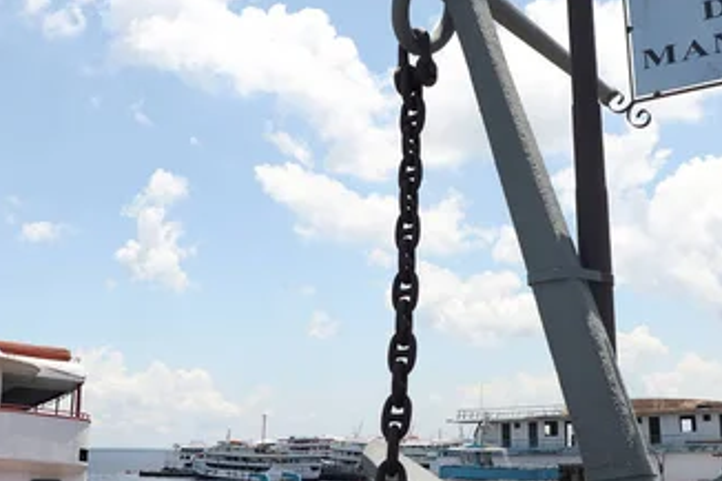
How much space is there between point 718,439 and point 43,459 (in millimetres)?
30565

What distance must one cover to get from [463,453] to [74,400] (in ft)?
95.9

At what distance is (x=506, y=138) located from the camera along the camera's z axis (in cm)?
351

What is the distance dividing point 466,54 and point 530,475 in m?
36.2

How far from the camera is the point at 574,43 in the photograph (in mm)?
4121

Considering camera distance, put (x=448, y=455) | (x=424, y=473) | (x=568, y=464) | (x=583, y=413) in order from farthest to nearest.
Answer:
(x=448, y=455), (x=568, y=464), (x=424, y=473), (x=583, y=413)

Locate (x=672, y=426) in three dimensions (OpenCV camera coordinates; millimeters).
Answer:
(14159, 8434, 40023)

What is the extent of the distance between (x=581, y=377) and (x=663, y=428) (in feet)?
131

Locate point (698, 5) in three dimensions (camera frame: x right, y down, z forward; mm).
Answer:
(1701, -1182, 4382)

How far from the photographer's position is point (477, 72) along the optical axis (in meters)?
3.64

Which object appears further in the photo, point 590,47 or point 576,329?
point 590,47

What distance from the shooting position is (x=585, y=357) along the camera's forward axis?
3180mm

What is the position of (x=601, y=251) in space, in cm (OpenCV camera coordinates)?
(103, 5, 377)

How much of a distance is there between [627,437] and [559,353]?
0.38 meters

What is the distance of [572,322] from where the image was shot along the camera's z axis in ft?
10.6

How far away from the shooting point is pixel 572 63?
412cm

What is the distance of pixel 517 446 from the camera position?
142 feet

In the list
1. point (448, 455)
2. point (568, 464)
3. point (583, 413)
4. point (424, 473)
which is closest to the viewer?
point (583, 413)

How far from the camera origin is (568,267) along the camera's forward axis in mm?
3265

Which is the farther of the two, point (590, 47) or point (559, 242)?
point (590, 47)

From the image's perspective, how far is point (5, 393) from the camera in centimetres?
2263

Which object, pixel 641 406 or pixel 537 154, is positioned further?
pixel 641 406

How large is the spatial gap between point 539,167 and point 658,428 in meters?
40.0
